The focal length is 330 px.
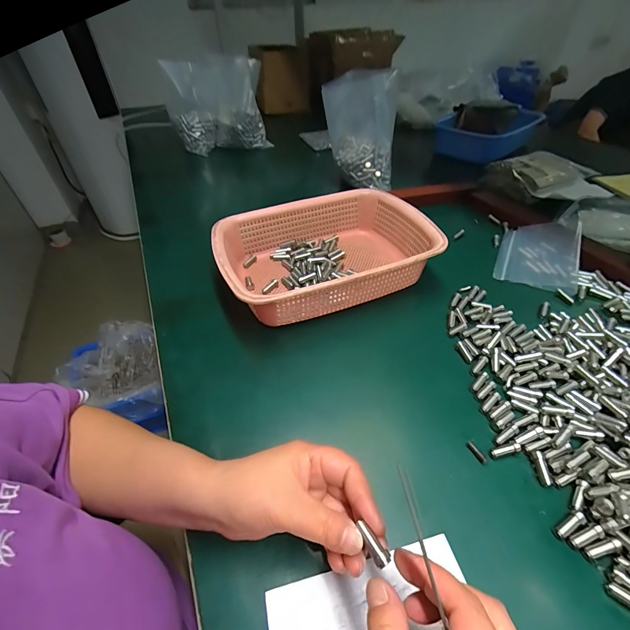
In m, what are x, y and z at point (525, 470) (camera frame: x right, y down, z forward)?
(0.188, 0.139, 0.294)

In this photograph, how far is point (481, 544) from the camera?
26.3 cm

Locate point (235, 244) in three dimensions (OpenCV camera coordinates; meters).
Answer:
(-0.126, -0.111, 0.516)

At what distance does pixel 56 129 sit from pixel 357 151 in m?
2.056

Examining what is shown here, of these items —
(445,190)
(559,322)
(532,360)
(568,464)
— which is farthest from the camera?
(445,190)

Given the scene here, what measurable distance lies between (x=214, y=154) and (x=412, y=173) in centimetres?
65.6

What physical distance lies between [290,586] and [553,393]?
1.022 ft

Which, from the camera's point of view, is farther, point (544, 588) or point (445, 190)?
point (445, 190)

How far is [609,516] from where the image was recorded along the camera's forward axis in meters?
0.252

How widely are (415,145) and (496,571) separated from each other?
3.955 ft

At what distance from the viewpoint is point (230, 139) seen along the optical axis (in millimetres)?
988

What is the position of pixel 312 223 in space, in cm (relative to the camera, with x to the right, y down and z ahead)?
(-0.4, -15.7, 56.4)

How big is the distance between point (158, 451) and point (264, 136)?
101.0 cm

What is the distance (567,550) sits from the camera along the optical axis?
25.1 centimetres

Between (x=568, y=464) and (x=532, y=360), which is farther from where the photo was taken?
(x=532, y=360)

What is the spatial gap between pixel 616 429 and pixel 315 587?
0.989ft

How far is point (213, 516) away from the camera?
221 mm

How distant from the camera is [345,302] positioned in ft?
1.412

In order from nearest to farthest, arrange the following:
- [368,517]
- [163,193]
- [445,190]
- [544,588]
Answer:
[368,517], [544,588], [445,190], [163,193]

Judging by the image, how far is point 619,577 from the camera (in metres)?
0.233

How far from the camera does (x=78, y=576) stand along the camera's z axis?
7.39 inches

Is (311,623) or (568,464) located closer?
(311,623)

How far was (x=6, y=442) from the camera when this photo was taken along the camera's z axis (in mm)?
206
